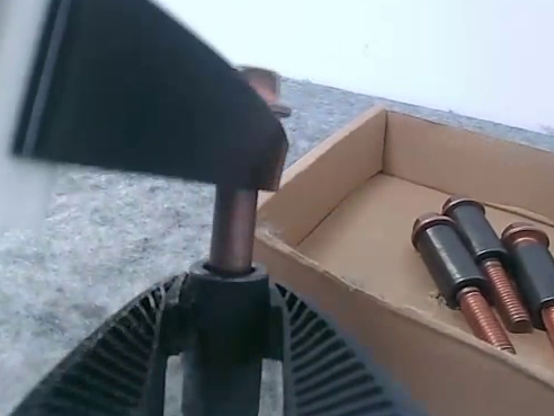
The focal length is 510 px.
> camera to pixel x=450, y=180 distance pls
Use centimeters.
Around 29.8 cm.
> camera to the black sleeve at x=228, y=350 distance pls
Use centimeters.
Around 11.4 cm.
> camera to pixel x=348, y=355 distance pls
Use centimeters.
Around 9.8 cm.
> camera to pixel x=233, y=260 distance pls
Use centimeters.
Around 11.5 cm.
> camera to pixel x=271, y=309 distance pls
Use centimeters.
Around 11.7 cm.
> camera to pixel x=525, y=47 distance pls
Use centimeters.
Around 37.6 cm.
